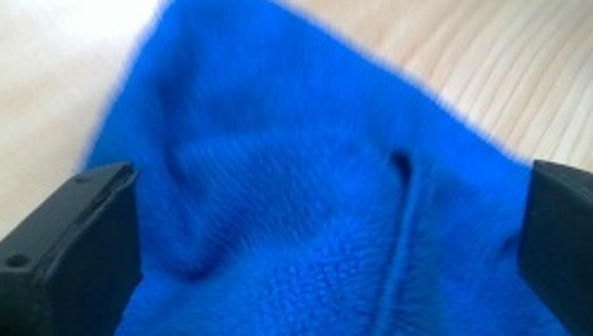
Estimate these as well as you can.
I'm trying to figure out how much farther back pixel (348,27) is than pixel (51,327). Any idea?
Answer:
6.0 in
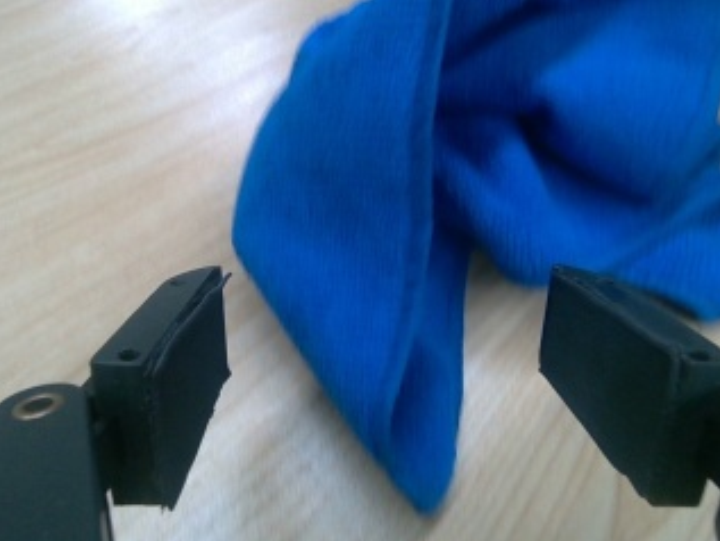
I'm trying to figure out how much farther back the blue cloth at (487,212) is than pixel (412,503). Any idea?
Answer:
1.3 in
